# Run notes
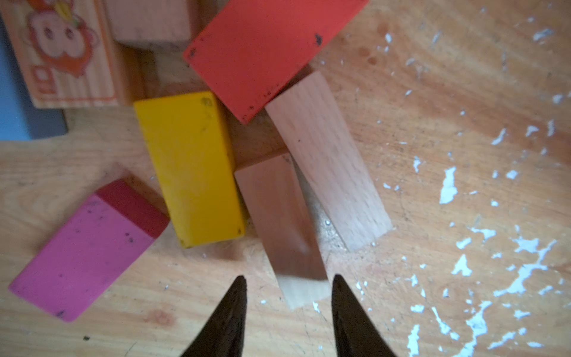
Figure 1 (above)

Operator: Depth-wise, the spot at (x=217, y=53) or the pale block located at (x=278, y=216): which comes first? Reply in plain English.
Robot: The spot at (x=217, y=53) is in front.
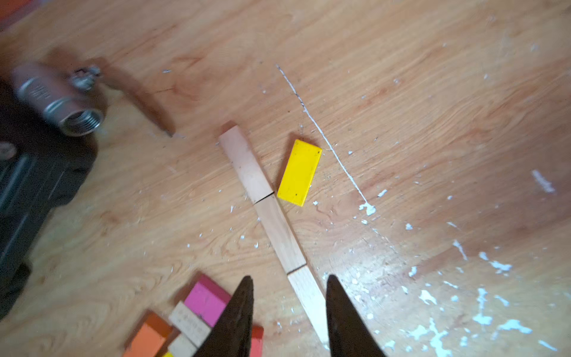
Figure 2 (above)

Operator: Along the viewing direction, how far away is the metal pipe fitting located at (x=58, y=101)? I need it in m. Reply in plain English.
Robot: Looks like 0.19 m.
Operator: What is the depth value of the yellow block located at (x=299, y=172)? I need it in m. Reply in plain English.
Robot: The camera is 0.20 m from the yellow block located at (x=299, y=172).
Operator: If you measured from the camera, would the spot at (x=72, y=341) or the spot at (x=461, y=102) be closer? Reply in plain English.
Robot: The spot at (x=461, y=102) is in front.
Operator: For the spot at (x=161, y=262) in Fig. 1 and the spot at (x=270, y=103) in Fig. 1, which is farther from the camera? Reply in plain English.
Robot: The spot at (x=161, y=262) in Fig. 1 is the farther one.
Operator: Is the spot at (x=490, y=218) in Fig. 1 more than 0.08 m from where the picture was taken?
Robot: yes
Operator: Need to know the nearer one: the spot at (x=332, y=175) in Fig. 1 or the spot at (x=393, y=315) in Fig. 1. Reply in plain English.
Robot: Closer: the spot at (x=332, y=175) in Fig. 1
